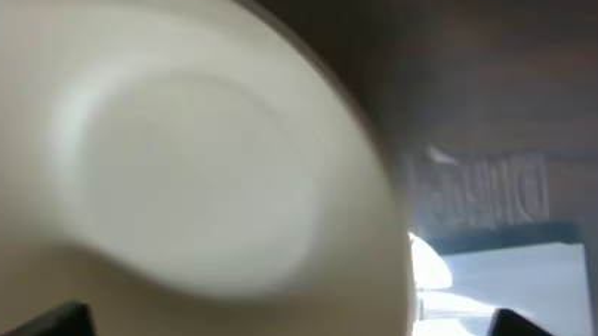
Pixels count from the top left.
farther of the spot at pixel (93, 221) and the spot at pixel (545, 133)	the spot at pixel (93, 221)
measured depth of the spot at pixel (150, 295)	204 mm
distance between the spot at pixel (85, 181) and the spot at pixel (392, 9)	135 mm
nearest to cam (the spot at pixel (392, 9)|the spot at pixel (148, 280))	the spot at pixel (392, 9)
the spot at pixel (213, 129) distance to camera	182 mm
